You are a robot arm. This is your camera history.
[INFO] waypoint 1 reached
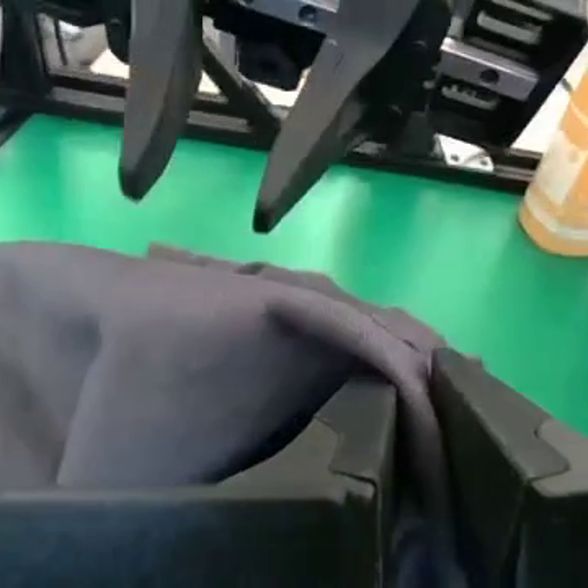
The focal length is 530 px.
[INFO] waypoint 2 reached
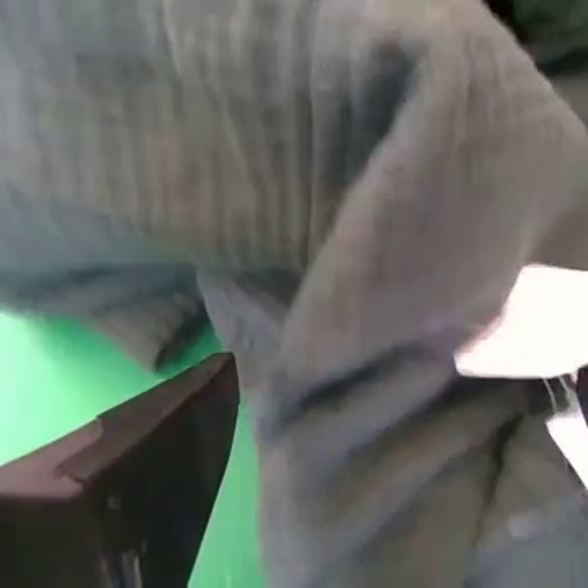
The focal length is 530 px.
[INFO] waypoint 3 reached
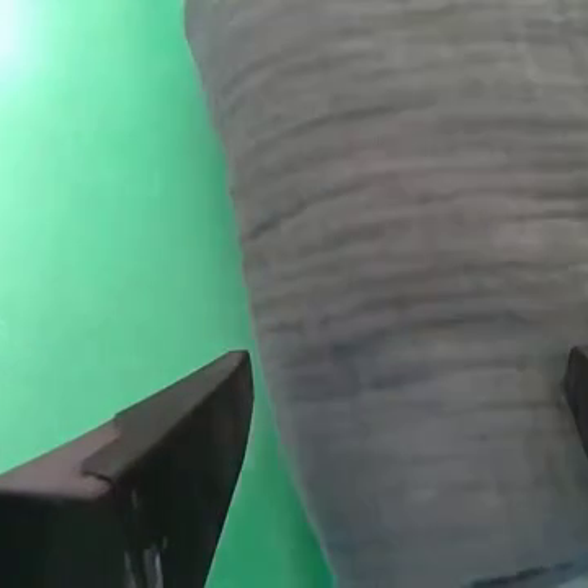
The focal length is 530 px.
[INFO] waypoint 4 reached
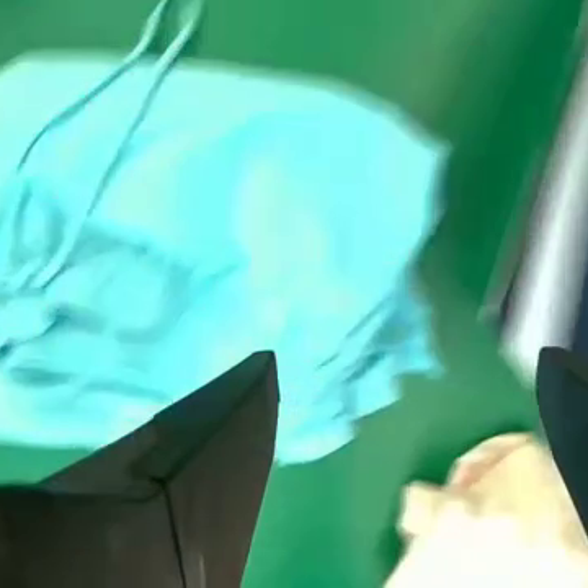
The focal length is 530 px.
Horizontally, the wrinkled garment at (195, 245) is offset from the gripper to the left.
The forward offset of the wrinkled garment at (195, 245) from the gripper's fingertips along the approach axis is 20cm.
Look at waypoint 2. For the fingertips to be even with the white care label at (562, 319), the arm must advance 2cm.
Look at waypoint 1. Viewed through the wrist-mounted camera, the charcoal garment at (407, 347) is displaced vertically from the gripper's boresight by 1cm up.
